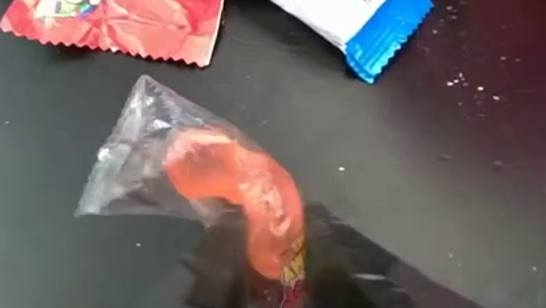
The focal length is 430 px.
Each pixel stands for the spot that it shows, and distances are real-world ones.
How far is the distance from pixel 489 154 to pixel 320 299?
62mm

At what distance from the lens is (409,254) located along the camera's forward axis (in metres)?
0.11

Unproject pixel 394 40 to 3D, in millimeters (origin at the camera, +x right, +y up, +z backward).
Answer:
(34, 32, -124)

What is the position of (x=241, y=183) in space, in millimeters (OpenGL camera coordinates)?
(-8, -7, -101)

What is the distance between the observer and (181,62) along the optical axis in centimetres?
13.6

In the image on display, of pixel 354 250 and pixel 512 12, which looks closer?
pixel 354 250

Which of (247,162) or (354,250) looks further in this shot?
(247,162)

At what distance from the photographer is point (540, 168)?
4.47 inches

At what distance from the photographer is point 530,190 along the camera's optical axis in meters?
0.11

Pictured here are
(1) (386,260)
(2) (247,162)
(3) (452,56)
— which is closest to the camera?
(1) (386,260)

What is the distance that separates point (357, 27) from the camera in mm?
123

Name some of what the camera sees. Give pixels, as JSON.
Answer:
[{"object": "clear-wrapped candy", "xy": [272, 246]}]

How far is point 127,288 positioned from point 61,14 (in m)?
0.09

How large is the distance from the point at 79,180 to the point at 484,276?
0.362ft

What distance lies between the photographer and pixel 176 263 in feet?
0.37

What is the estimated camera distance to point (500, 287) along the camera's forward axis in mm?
105

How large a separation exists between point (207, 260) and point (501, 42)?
10.5 centimetres

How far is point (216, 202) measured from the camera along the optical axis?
0.336 ft
